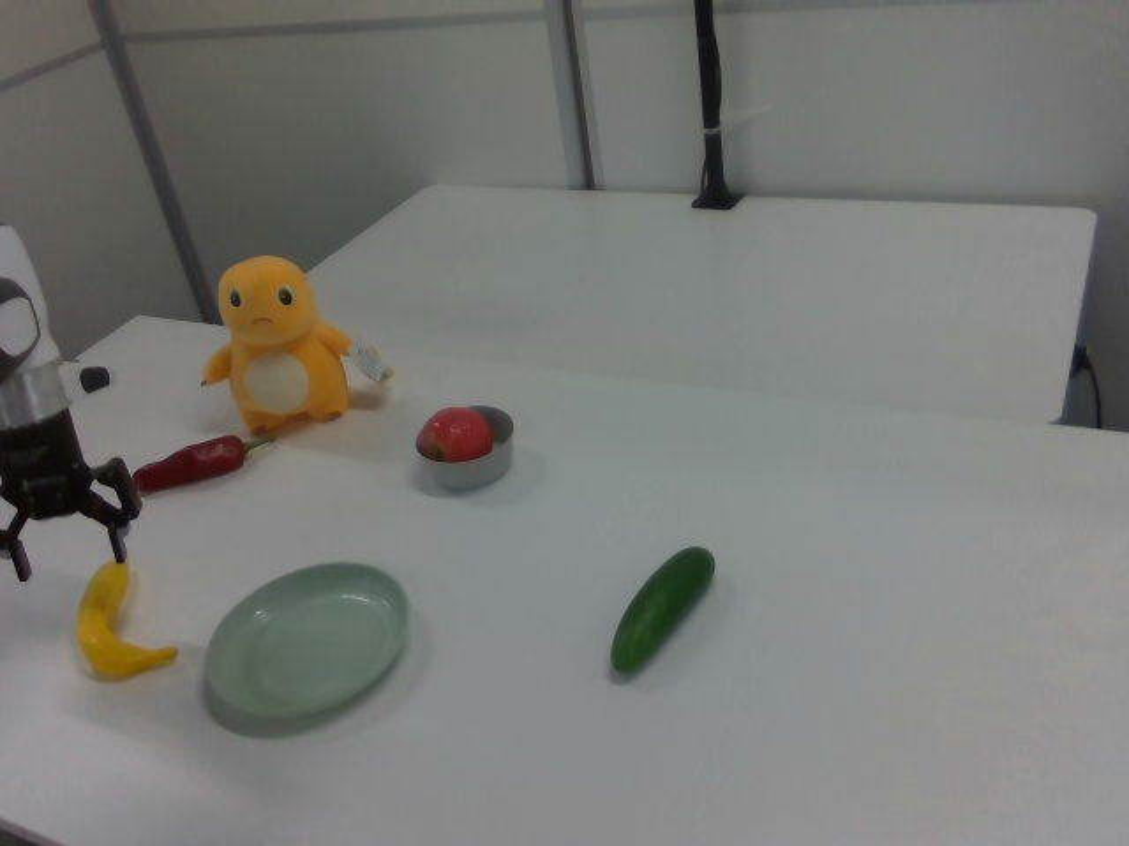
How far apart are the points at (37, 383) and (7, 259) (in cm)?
11.4
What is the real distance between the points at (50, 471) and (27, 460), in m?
0.022
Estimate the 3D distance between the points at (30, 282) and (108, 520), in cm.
24.3
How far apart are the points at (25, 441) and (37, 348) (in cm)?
8.8
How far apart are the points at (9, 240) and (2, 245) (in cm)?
1.2
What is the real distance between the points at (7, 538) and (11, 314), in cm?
25.9
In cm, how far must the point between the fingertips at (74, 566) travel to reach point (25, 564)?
4.5
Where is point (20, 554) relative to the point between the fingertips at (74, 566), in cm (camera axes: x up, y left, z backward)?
1.5, 4.4, 2.2
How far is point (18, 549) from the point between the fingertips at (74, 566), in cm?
5.5
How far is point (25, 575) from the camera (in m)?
1.064
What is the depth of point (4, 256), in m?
0.942
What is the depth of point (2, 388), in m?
0.966
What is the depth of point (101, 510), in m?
1.053
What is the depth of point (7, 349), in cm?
89.5
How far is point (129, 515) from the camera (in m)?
1.061
